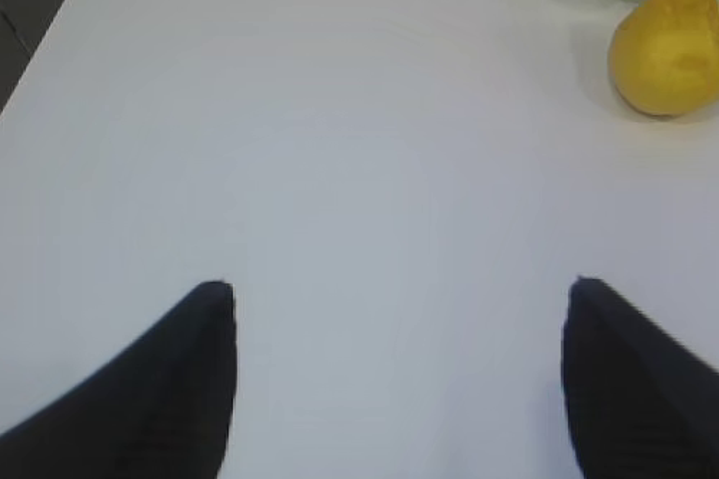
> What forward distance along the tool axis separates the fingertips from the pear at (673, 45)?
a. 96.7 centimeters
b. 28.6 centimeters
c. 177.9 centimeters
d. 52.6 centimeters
b
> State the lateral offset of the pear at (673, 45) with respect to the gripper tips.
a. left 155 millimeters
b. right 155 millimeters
b
